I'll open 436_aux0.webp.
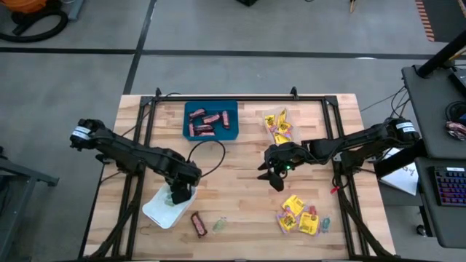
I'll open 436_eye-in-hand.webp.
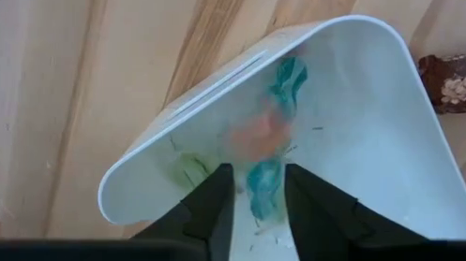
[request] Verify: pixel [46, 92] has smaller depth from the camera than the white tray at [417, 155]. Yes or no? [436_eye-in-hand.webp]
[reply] no
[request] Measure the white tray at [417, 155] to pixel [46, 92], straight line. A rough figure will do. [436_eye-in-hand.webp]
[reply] 22 centimetres
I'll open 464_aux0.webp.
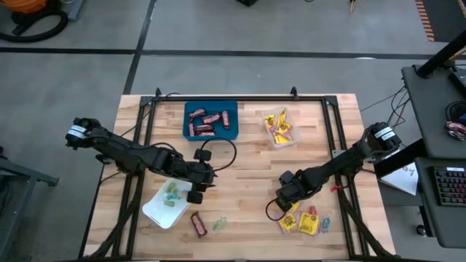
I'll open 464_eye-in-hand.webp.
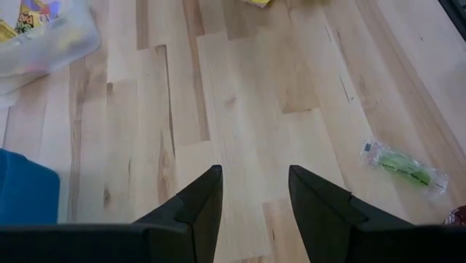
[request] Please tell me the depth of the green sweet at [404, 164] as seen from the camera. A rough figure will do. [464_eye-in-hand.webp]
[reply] 24 centimetres
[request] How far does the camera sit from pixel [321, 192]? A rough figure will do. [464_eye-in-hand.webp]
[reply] 8 centimetres
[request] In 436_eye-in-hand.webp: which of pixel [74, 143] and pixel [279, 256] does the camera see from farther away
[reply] pixel [279, 256]
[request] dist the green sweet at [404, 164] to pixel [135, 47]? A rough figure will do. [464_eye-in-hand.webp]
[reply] 36 centimetres
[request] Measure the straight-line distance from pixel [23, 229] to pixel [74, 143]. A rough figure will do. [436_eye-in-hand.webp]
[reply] 9 centimetres
